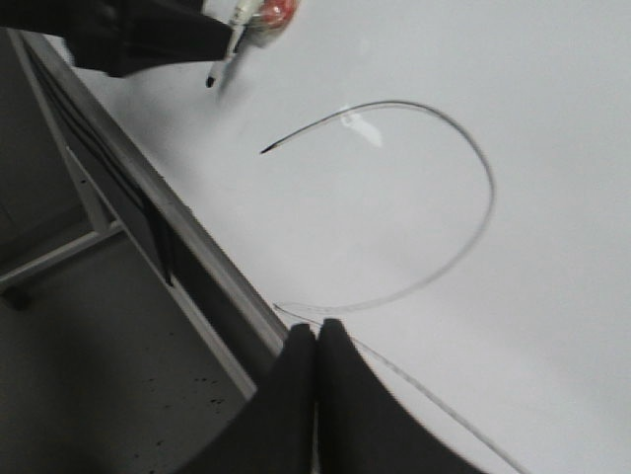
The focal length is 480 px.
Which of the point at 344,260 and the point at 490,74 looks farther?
the point at 344,260

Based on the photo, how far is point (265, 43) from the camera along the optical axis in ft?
1.120

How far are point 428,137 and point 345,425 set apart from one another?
0.751ft

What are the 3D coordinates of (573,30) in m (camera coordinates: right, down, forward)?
(0.125, -0.097, 0.240)

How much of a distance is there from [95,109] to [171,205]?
13.6 centimetres

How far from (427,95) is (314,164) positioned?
84 millimetres

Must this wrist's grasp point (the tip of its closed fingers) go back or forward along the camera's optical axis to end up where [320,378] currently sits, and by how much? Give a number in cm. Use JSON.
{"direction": "back", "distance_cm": 2.7}

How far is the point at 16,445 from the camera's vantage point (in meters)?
1.016

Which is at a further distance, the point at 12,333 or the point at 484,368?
the point at 12,333

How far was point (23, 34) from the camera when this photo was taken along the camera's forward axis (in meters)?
0.505

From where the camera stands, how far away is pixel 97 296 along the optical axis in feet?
4.009

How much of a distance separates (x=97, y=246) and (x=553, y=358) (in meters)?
1.275

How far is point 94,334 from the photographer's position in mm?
1170

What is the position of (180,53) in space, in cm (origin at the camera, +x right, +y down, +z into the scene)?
(-8.2, -10.2, 28.7)

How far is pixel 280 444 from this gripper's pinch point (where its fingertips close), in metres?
0.051

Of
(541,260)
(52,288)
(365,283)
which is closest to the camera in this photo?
(541,260)

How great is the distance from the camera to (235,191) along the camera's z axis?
35.3 cm

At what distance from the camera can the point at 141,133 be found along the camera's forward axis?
40.9 cm

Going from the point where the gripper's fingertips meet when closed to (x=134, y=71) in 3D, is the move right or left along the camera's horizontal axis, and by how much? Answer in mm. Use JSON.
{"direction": "left", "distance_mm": 105}

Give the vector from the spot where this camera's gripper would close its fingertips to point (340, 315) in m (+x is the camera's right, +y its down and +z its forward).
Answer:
(0.013, 0.024, 0.188)

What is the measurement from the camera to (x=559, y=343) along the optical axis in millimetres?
241

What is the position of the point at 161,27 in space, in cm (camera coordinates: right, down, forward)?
(-8.8, -11.1, 27.0)

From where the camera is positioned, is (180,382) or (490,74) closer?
(490,74)

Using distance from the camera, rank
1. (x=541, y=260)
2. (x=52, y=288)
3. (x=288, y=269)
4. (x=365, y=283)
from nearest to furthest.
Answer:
(x=541, y=260) < (x=365, y=283) < (x=288, y=269) < (x=52, y=288)

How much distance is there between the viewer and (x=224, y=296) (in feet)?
1.178

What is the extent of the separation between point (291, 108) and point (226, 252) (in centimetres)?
11.4

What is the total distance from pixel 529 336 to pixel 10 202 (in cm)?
114.0
